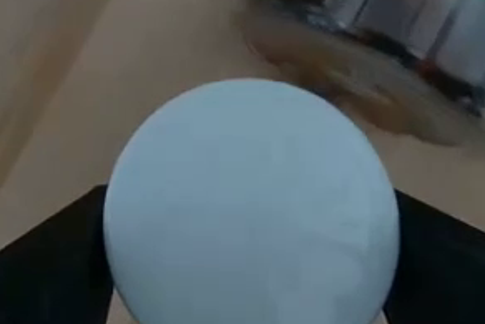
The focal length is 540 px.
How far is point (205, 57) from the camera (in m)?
0.143
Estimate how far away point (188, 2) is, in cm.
14.1
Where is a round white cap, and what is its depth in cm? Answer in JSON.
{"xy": [251, 230], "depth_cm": 8.5}
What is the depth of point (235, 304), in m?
0.084
